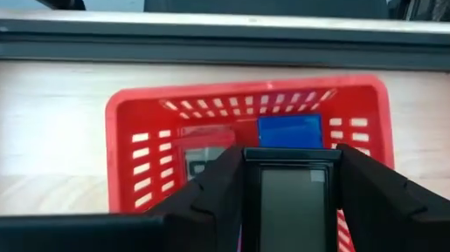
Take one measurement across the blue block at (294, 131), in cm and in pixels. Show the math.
Actual span ≈ 3.3 cm
Edges: (258, 131), (321, 131)
Span in pixels = 321 - 258 = 63 px
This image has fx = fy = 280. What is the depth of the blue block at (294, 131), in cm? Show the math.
Distance from the camera = focal length · actual span / span in pixels = 280 · 3.3 / 63 = 14.7 cm
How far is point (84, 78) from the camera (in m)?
0.17
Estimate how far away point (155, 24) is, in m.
0.15
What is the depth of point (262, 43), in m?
0.15
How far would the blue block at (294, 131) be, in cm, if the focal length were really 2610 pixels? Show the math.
Distance from the camera = focal length · actual span / span in pixels = 2610 · 3.3 / 63 = 136.7 cm
